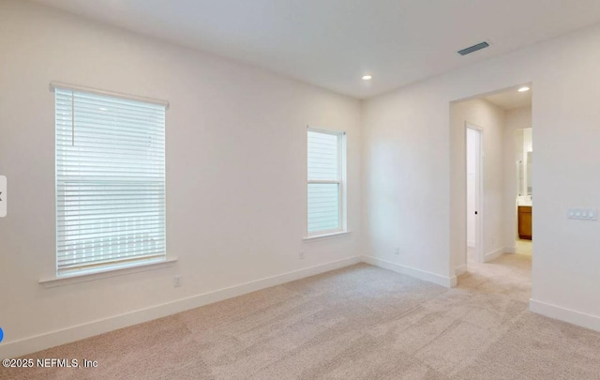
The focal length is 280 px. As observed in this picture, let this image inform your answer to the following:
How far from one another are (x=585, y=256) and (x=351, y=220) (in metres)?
2.77

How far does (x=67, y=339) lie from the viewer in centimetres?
241

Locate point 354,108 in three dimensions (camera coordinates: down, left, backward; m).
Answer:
(-1.38, -0.93, -4.77)

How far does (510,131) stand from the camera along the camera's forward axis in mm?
5445

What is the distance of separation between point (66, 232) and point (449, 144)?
428cm

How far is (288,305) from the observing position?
10.3 feet

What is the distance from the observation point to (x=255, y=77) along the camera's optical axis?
3.56 m

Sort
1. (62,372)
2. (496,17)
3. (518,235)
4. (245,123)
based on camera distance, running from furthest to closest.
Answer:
(518,235) → (245,123) → (496,17) → (62,372)

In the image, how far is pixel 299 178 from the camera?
4043 millimetres

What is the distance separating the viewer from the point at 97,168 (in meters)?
2.58

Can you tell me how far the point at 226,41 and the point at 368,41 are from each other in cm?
147

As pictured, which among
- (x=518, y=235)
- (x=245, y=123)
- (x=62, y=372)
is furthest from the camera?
(x=518, y=235)

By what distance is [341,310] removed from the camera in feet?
9.96

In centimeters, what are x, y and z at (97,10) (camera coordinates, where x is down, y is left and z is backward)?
(-153, 173, -241)

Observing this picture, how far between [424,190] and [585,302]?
1929 mm

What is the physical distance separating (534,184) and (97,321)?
447 centimetres

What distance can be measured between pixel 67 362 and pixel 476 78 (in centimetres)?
486

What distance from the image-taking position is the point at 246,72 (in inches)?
137

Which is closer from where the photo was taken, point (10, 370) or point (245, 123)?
point (10, 370)

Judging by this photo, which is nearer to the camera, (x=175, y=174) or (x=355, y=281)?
(x=175, y=174)

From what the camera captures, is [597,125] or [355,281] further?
[355,281]

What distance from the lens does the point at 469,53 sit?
123 inches

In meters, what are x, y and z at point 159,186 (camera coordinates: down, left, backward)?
(-0.04, 1.44, -2.90)
